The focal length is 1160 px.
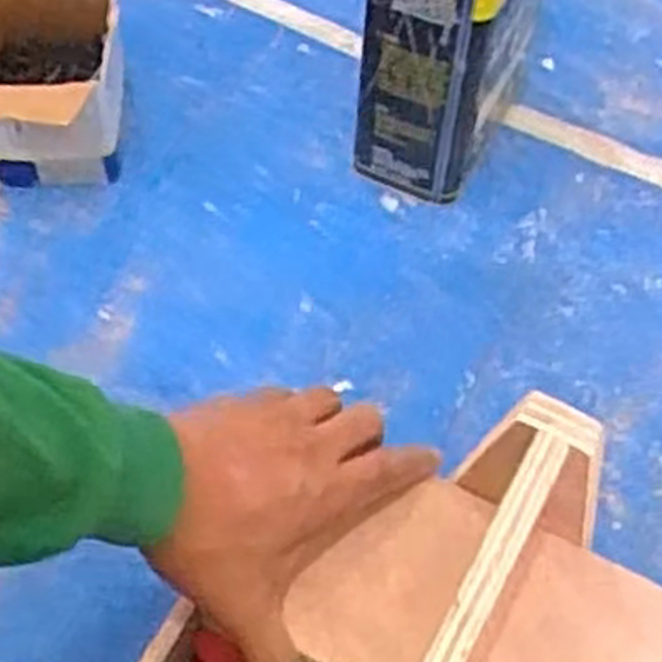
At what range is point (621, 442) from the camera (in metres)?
0.754

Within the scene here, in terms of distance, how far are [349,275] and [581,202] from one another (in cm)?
17.9

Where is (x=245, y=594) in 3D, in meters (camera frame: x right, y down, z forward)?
(-0.041, 0.126, 0.562)

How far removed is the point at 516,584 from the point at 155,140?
452 millimetres

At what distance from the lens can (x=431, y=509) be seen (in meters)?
0.617

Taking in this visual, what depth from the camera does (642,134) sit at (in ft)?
2.920

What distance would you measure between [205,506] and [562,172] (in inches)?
17.18

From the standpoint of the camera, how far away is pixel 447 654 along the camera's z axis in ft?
1.600

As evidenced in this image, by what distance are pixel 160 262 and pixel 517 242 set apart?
10.03 inches

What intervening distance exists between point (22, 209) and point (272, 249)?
0.188m

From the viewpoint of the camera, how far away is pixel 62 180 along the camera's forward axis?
85.7cm

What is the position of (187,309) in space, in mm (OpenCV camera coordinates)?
(-101, -16, 812)

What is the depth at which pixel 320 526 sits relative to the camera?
1.888 feet

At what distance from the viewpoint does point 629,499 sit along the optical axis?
73.8cm

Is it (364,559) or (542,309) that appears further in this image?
(542,309)

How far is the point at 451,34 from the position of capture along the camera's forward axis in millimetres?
711

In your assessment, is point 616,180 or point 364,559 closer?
point 364,559

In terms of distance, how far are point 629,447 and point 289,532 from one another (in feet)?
0.925

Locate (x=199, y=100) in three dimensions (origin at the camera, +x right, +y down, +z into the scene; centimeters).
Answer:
(-10.3, -18.0, 90.2)

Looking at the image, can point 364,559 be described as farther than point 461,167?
No

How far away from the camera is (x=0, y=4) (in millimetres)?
861
